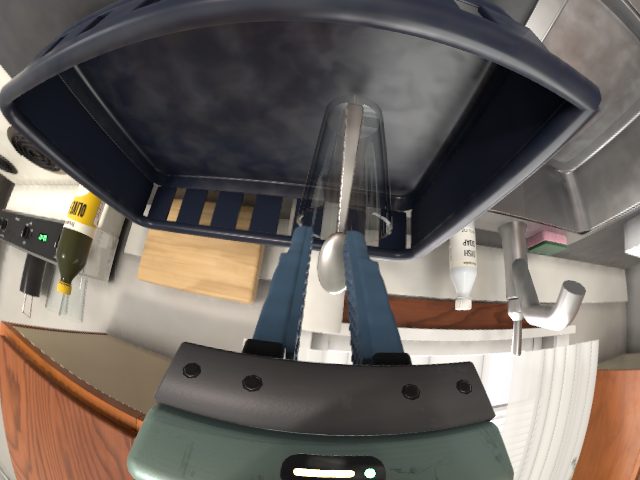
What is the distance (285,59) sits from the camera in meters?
0.181

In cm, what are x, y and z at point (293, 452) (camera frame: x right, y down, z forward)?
(-0.5, 3.9, 3.7)

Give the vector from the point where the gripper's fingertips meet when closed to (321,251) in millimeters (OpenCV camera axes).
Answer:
(-4, 10, 62)

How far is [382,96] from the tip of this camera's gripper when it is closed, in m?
0.146

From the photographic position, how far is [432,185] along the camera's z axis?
283mm

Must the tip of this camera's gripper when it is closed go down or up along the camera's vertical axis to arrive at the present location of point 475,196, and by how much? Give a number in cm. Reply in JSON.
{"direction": "up", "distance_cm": 3.5}

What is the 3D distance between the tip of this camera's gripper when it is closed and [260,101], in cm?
16.5

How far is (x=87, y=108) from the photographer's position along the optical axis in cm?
19.2

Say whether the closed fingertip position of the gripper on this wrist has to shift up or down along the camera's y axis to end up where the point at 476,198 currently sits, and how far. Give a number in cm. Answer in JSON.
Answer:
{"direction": "up", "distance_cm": 3.3}

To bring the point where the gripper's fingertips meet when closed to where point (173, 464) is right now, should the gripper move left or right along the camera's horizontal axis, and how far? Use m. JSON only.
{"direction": "left", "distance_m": 0.032}

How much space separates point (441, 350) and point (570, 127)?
608 mm

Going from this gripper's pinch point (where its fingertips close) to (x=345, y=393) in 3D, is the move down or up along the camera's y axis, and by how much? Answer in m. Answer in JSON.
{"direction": "down", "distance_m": 0.034}

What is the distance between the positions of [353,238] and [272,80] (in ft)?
0.541

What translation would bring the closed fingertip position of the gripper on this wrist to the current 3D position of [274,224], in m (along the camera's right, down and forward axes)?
(-0.068, -0.021, 0.187)

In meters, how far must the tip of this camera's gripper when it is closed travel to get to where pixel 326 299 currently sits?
0.229

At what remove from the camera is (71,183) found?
1.689 feet

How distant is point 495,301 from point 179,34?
2.446 ft

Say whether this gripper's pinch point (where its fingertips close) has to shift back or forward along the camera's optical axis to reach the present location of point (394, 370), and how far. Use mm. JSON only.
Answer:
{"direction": "back", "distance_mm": 110}

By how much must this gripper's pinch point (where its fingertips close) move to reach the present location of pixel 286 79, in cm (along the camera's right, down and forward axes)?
(-3.5, -14.4, 3.4)

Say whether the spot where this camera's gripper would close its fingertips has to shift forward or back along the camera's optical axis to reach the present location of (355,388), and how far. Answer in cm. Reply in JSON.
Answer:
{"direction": "back", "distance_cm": 11.5}
